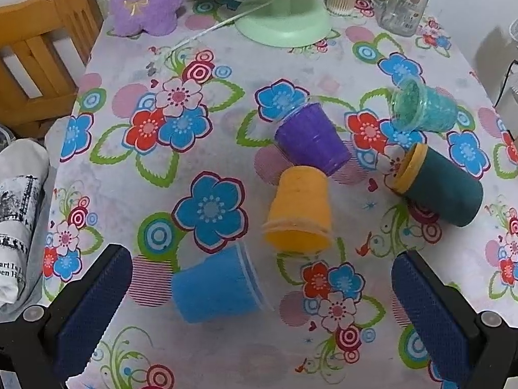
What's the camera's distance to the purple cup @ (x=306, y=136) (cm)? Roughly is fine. Approximately 33 centimetres.
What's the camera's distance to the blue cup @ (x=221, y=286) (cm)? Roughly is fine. Approximately 25 centimetres.
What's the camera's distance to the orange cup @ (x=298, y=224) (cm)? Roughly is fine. Approximately 27 centimetres.
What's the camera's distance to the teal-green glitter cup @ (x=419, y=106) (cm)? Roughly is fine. Approximately 35 centimetres.
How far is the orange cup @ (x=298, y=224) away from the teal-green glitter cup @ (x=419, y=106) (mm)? Approximately 223 millimetres.
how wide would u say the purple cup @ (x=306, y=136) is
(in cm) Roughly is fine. Approximately 6 centimetres.
